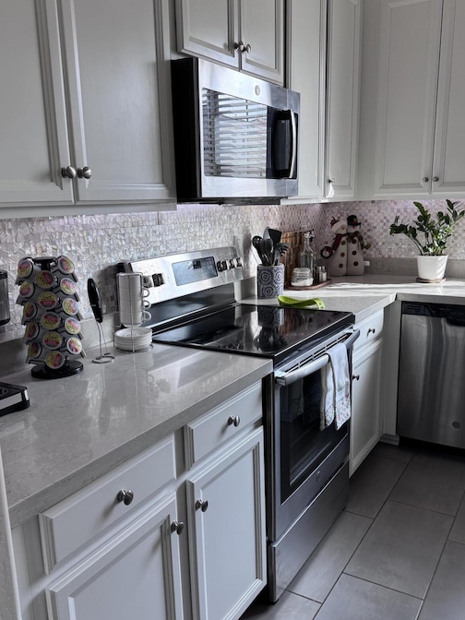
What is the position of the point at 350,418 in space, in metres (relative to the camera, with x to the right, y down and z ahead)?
(0.51, 0.47, 2.38)

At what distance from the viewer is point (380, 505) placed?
2.50 m

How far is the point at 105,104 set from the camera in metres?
1.49

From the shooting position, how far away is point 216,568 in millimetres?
1539

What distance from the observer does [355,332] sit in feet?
7.72

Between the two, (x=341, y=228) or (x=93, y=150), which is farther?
(x=341, y=228)

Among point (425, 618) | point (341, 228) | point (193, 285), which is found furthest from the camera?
point (341, 228)

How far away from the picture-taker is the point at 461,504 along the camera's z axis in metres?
2.49

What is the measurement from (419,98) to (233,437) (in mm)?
2301

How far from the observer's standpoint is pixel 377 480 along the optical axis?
272cm

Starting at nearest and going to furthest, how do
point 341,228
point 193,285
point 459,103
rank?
point 193,285, point 459,103, point 341,228

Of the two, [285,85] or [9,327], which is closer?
[9,327]

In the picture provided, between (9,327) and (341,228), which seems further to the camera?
(341,228)

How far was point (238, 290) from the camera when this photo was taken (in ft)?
8.67

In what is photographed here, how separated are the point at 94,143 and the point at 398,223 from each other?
7.96 feet

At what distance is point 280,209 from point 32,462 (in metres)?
2.25

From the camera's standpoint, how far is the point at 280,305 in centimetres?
252

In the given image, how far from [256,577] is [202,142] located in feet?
4.60

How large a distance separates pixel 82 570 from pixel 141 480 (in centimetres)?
22

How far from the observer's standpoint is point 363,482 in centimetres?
270

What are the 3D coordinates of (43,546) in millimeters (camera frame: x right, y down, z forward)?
(-350, 439, 1009)

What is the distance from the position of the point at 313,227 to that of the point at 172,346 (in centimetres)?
185

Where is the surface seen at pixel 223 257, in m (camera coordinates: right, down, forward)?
(-0.04, -0.23, 2.50)
